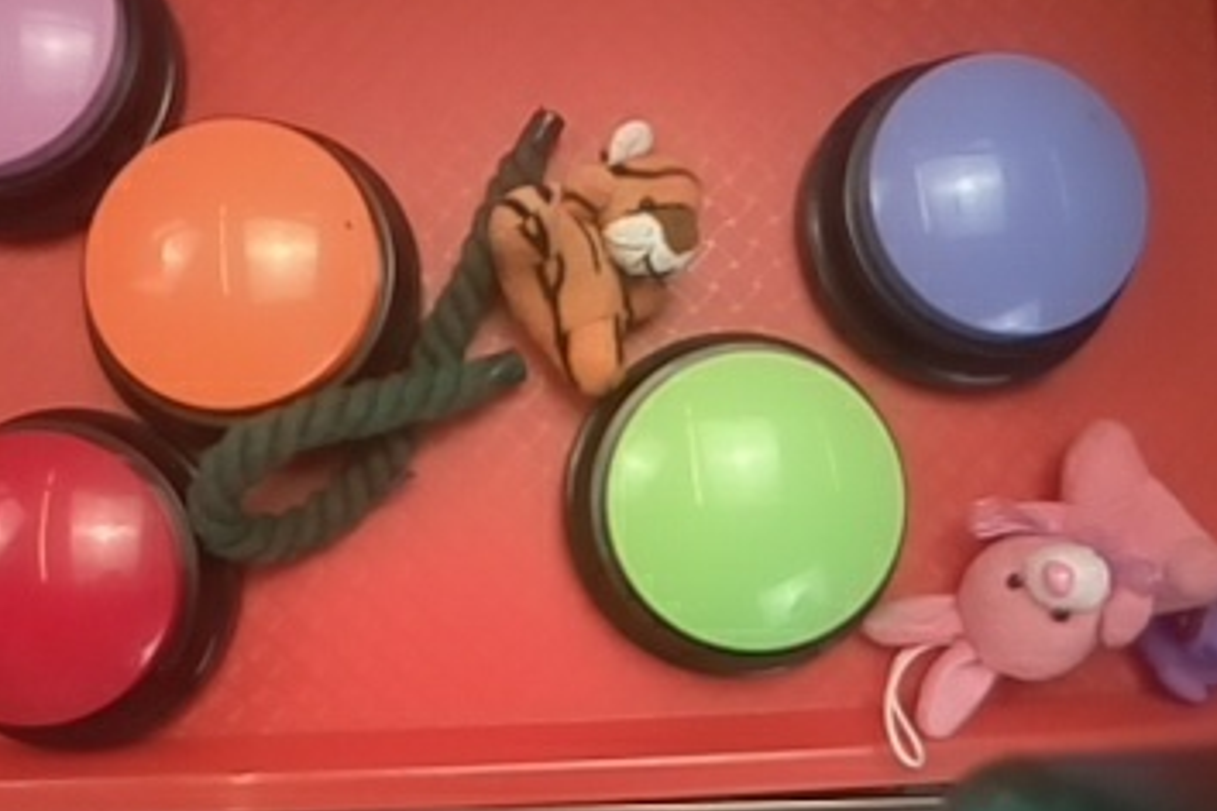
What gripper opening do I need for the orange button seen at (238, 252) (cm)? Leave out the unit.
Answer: 7.2
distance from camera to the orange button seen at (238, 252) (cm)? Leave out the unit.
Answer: 26.8
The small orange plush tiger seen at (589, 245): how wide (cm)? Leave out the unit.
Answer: 5.5
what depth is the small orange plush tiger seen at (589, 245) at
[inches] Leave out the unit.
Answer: 10.8
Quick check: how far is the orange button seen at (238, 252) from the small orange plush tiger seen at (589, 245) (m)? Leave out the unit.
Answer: 0.084
